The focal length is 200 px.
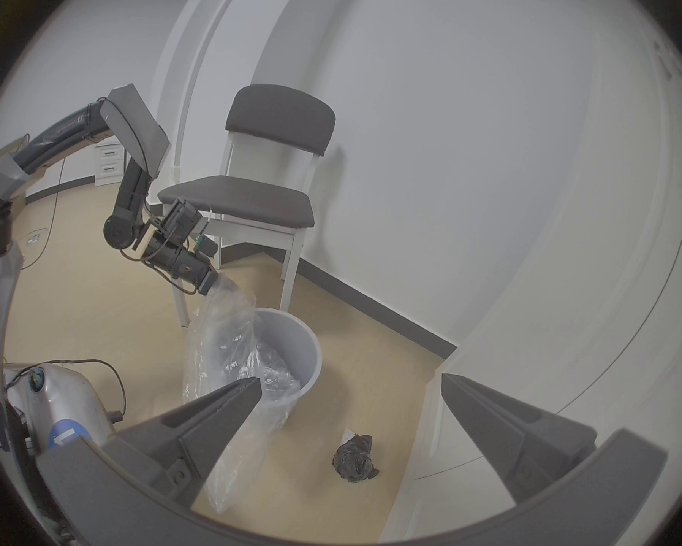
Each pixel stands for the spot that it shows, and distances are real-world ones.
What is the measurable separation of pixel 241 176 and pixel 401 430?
45.17 inches

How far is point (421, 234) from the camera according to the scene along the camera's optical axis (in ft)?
2.340

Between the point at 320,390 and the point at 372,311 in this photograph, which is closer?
the point at 320,390

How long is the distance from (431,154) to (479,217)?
0.938 ft

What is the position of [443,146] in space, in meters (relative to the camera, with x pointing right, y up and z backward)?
(0.358, 0.454, -0.577)

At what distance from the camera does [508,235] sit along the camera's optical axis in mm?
558

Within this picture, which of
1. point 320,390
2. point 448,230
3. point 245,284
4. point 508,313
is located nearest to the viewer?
point 508,313

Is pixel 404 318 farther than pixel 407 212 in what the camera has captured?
Yes

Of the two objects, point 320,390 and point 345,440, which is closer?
point 345,440

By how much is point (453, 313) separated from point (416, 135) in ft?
2.344

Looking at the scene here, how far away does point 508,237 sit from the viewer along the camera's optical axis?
0.560m

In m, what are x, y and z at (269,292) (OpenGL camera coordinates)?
(-0.322, -0.084, -0.852)

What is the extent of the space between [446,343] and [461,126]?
869 mm

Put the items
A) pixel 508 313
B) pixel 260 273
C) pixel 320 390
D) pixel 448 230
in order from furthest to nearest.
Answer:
pixel 260 273 → pixel 448 230 → pixel 320 390 → pixel 508 313

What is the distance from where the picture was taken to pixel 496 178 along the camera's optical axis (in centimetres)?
52.4

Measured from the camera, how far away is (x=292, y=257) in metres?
0.502

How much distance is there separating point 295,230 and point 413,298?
0.577 meters

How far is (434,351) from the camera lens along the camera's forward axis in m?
0.816

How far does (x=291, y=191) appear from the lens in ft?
2.198

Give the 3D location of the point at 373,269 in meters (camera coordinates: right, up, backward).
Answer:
(0.141, 0.018, -0.850)

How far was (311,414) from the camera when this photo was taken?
1.538ft

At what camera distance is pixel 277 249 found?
1.072 m

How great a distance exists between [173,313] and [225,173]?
556 millimetres
